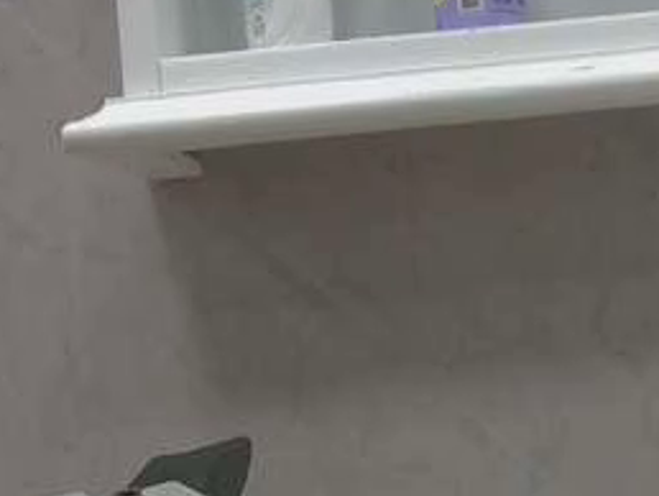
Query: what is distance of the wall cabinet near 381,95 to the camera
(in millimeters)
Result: 434mm
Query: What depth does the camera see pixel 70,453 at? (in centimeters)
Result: 56.8cm
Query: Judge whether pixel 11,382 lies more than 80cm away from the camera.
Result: no
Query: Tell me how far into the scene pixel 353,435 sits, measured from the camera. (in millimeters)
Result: 550mm
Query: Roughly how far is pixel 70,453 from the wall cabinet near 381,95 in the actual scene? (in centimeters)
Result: 27.6cm
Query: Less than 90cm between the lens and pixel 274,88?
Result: yes
